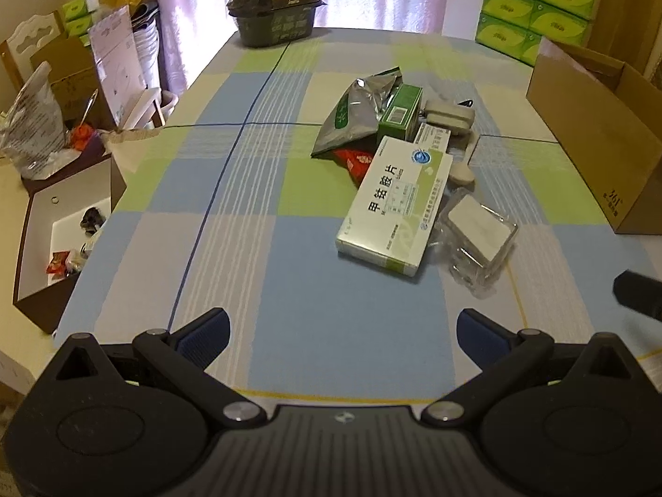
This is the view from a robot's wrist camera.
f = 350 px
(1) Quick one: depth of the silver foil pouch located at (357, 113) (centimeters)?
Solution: Estimated at 39.4 centimeters.
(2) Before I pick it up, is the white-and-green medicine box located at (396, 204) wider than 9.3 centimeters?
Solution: no
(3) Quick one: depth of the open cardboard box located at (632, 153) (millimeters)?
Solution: It's roughly 289 millimeters from the lens.
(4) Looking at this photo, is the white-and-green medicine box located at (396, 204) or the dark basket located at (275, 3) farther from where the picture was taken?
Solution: The dark basket is more distant.
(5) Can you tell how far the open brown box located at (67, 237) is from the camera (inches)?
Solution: The depth is 24.5 inches.
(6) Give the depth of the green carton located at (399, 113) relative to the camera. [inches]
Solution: Looks like 14.6 inches.
